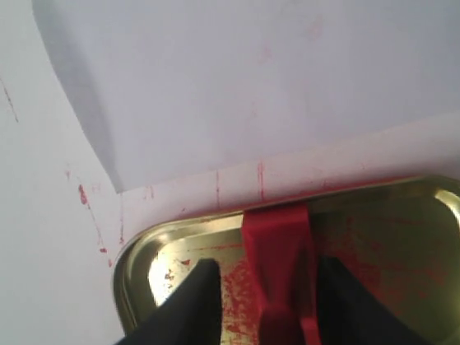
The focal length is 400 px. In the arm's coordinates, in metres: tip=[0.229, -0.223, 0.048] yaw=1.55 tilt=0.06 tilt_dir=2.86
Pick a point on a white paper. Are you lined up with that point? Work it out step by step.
White paper: at (182, 86)
Where the gripper would land: (267, 287)
Gap right in the picture: about -0.027 m
Gap up in the picture: about 0.056 m
Picture right, in the arm's axes = (cos(yaw), sin(yaw)) = (cos(1.55), sin(1.55)) = (0.021, 1.000)
Picture up, in the arm's axes = (-sin(yaw), cos(yaw)) = (-1.000, 0.021)
Move = gap right * picture right + gap up * picture up = -0.027 * (0.021, 1.000) + 0.056 * (-1.000, 0.021) = (-0.057, -0.026) m
Target = tip + move = (0.229, -0.223) + (-0.057, -0.026) = (0.172, -0.249) m
Length of the move = sqrt((-0.057)^2 + (-0.026)^2) = 0.063 m
Lined up (within 0.02 m)? 0.063 >= 0.02, so no
